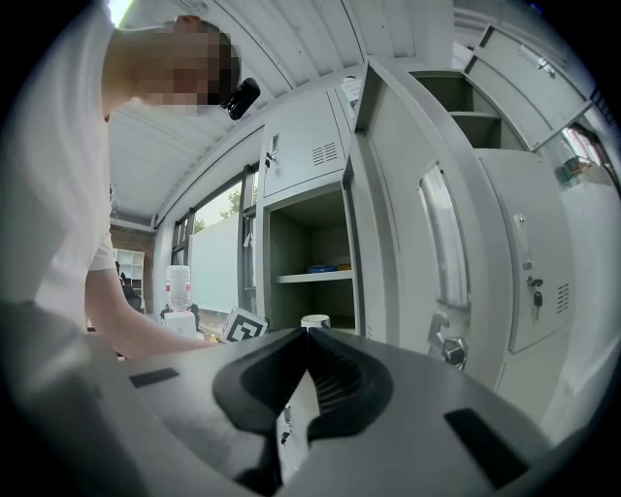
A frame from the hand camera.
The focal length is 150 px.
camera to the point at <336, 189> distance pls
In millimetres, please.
Roughly 347mm
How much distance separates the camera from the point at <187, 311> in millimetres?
Roughly 1162mm
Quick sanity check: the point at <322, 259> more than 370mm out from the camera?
Yes
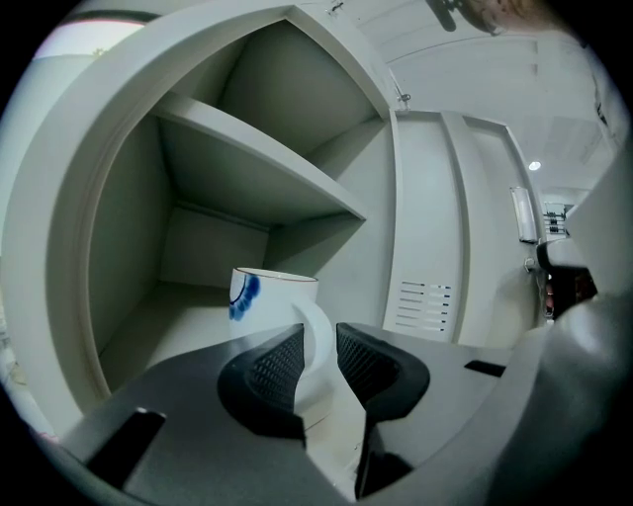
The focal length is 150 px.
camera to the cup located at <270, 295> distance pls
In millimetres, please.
Roughly 97mm
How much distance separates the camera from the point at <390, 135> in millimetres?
Roughly 217mm
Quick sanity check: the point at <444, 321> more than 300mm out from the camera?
No
